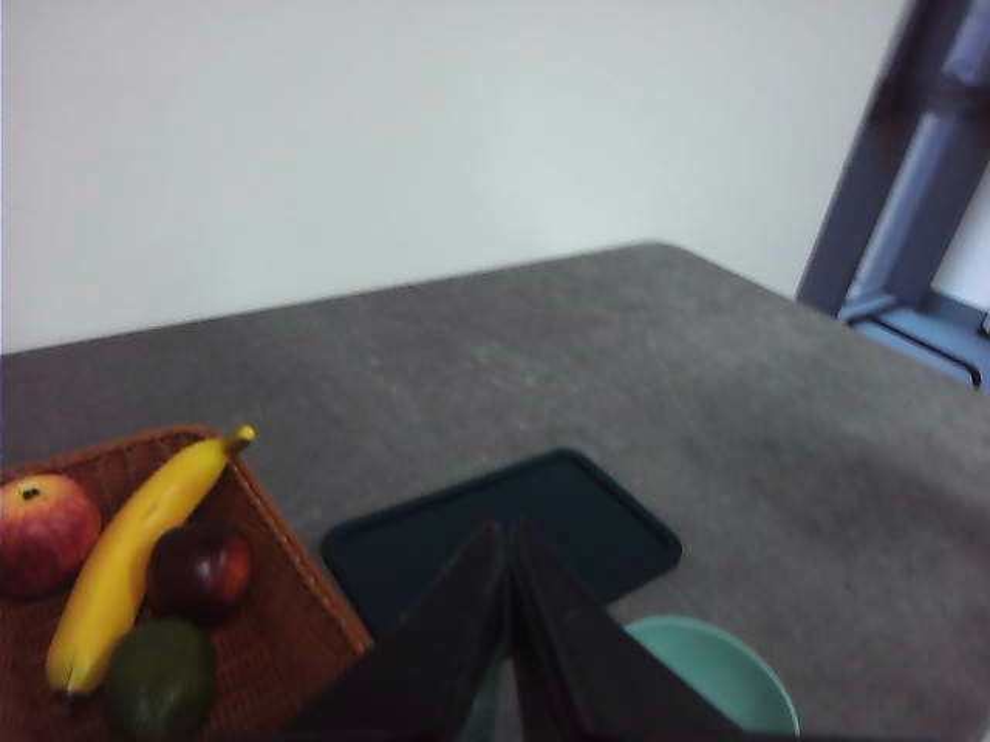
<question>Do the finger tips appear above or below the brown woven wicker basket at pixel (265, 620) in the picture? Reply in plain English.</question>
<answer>In the picture, the finger tips are above the brown woven wicker basket at pixel (265, 620).</answer>
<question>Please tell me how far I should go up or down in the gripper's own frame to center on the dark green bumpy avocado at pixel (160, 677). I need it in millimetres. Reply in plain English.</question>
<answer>For the arm to point straight at the dark green bumpy avocado at pixel (160, 677), its up/down shift in the gripper's own frame is 215 millimetres down.</answer>
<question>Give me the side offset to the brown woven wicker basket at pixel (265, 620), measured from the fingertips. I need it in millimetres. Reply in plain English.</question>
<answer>The lateral move that lines the hand up with the brown woven wicker basket at pixel (265, 620) is 159 millimetres left.</answer>
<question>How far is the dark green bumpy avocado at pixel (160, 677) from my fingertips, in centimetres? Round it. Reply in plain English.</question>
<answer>Right now, the dark green bumpy avocado at pixel (160, 677) is 34 centimetres from the gripper tips.</answer>
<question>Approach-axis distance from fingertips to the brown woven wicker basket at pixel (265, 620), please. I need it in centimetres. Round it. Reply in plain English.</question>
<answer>Along the tool axis, the brown woven wicker basket at pixel (265, 620) sits beyond the tool tip by 27 centimetres.</answer>
